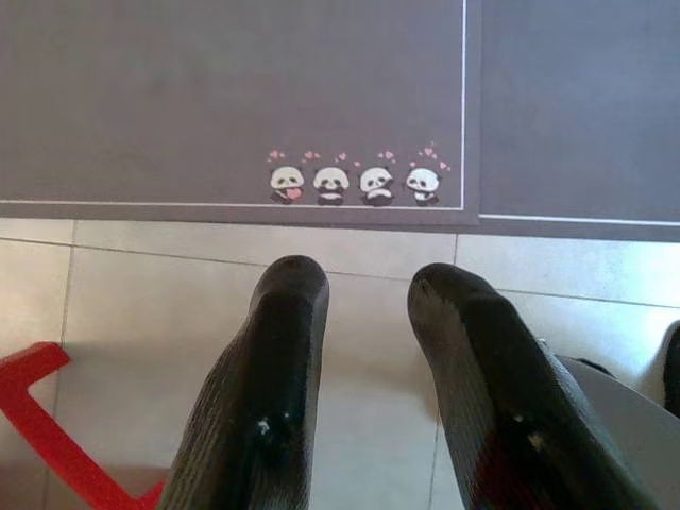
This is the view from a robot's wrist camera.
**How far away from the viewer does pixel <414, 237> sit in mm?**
623 millimeters

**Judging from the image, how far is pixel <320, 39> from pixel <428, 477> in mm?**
644 millimeters

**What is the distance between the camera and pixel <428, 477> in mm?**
621 millimeters

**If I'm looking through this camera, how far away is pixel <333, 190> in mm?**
619 millimeters

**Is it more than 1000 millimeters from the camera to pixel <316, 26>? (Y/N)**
N

